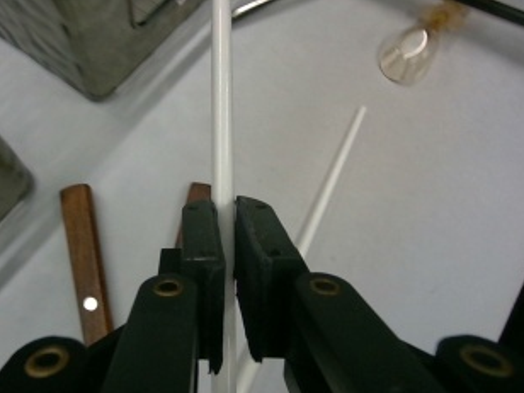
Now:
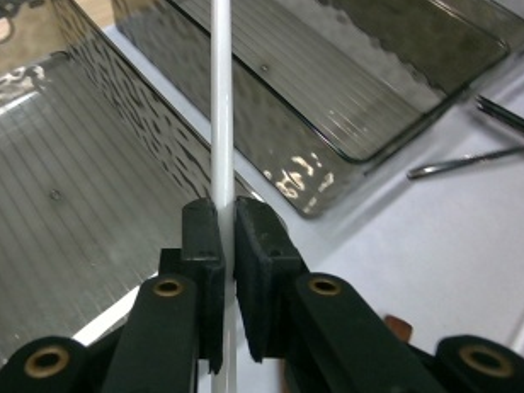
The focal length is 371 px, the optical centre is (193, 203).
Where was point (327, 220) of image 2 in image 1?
[122, 97]
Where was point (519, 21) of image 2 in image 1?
out of view
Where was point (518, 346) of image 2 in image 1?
[335, 181]
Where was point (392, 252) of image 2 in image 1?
[199, 115]
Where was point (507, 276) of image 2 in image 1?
[324, 112]
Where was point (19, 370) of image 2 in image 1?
on the gripper
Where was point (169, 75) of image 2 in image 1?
out of view
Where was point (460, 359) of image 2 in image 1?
on the gripper
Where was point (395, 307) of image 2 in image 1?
[205, 173]
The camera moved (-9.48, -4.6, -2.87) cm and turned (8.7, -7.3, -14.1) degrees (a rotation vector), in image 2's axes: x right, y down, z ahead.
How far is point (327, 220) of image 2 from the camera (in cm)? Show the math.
In image 1: (122, 97)
Lens distortion: small
With the camera's turn undone = (122, 97) rotated by (-8.7, 7.3, 14.1) degrees = (191, 149)
Disparity in x = 191 − 327 = -136 px
Pixels from centre = 191 − 193 = -2 px
Depth = (focal length × move right − pixels from centre × move ahead) / disparity = (371 × (-9.48) − (-2) × (-2.87)) / (-136) = (-3517.08 − 5.74) / (-136) = -3522.82 / (-136) = 25.9 cm
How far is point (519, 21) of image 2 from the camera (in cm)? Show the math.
In image 1: out of view, so can't triangulate
Estimated depth ≈ 24.7 cm
